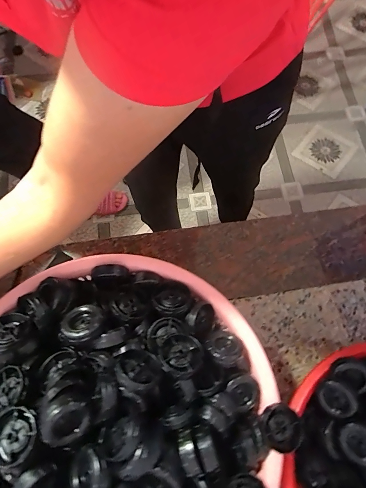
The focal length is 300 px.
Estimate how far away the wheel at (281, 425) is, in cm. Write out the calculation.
Opposite edges: (274, 404), (290, 452)
Physical size ≈ 5.7 cm
Size in pixels = √((290 − 274)² + (452 − 404)²) = 51 px
Depth = focal length × physical size / size in pixels = 300 × 5.7 / 51 = 33.5 cm
